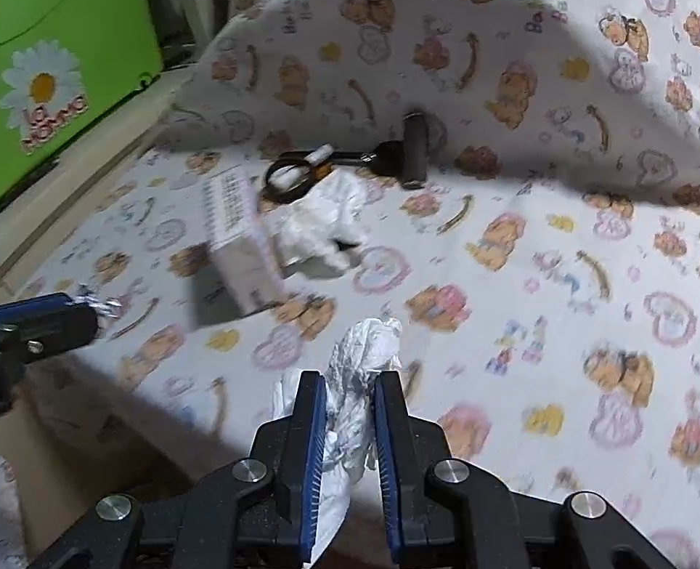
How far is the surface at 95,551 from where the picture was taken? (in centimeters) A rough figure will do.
5 centimeters
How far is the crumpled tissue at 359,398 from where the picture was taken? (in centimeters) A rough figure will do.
13 centimeters
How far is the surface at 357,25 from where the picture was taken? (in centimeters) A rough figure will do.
26 centimeters
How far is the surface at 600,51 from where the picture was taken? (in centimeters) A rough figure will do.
21 centimeters
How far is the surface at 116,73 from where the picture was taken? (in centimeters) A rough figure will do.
47 centimeters
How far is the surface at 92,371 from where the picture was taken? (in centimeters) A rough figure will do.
24 centimeters
